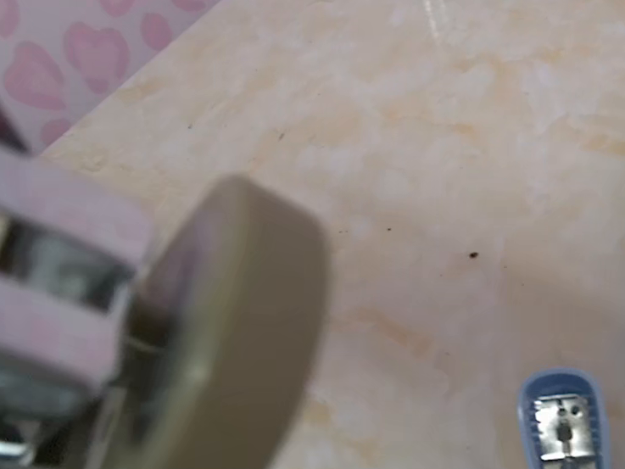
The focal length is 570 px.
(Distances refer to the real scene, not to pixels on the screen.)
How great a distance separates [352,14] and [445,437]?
0.353 meters

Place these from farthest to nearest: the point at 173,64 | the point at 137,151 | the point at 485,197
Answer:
1. the point at 173,64
2. the point at 137,151
3. the point at 485,197

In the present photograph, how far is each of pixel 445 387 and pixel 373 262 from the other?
0.082 m

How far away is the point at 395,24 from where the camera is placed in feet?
1.457

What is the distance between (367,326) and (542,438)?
0.113 metres

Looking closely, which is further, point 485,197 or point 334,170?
point 334,170

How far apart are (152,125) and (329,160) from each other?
19.2cm

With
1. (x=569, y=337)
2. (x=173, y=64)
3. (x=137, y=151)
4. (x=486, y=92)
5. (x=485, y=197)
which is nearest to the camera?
(x=569, y=337)

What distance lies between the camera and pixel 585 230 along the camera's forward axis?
25.6 centimetres

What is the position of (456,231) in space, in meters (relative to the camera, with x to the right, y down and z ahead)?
(0.076, -0.001, 0.290)

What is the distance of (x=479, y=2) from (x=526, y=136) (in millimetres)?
147

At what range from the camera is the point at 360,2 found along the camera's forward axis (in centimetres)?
48.6

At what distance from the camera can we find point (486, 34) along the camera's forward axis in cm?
38.9

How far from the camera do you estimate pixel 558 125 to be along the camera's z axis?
30.7cm

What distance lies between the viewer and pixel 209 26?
1.893 ft

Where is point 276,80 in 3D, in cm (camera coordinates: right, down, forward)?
(-2.4, -10.9, 46.2)

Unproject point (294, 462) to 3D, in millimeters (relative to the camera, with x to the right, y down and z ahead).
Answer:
(-7, 94, 244)

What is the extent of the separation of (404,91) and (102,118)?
28.9 centimetres

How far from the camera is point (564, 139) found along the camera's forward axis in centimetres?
29.8

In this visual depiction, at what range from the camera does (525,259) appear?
260 mm

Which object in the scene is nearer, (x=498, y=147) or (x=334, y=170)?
(x=498, y=147)

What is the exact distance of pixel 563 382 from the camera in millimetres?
172

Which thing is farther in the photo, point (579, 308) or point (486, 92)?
point (486, 92)
